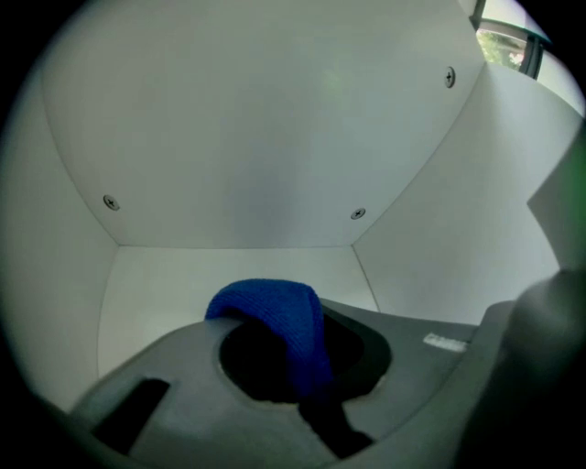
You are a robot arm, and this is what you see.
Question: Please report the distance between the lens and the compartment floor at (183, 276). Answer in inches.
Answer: Around 3.7 inches

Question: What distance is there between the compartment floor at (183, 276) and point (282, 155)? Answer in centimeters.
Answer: Around 12.0 centimeters

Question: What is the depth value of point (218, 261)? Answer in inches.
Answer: Around 4.4 inches

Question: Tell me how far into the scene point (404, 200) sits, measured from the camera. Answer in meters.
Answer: Around 0.108 meters

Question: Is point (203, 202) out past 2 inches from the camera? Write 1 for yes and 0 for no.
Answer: 1

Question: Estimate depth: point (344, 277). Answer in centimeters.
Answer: Around 14.5 centimeters

